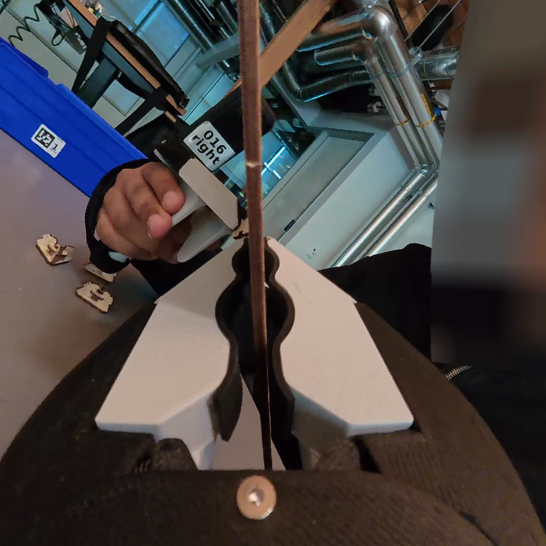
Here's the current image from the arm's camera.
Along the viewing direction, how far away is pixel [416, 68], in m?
2.704
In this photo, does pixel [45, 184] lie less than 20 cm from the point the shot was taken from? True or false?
False
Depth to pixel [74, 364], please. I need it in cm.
21.1
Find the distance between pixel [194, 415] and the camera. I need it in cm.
6.6
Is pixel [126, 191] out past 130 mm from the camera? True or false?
True
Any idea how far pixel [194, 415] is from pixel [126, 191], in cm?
22.6
